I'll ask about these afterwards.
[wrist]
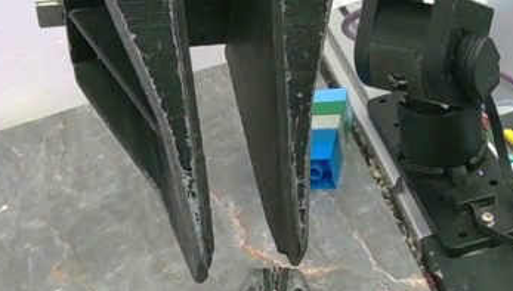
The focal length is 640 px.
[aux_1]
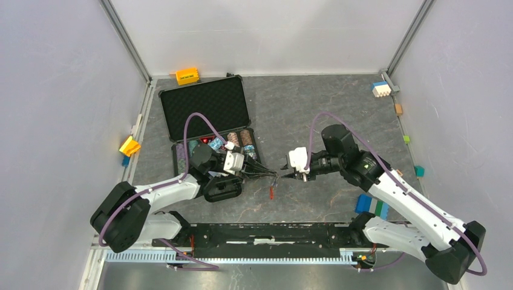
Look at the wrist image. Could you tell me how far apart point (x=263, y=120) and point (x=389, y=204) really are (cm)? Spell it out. Thirty-five centimetres.
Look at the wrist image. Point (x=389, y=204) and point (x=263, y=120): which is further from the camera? Point (x=389, y=204).
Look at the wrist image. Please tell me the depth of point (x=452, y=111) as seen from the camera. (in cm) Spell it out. Forty-four centimetres.
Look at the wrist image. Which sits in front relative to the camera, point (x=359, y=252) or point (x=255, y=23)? Point (x=255, y=23).
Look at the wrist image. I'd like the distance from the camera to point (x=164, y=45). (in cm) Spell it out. Fourteen centimetres.
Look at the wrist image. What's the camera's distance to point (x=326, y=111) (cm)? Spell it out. Fifty-four centimetres.
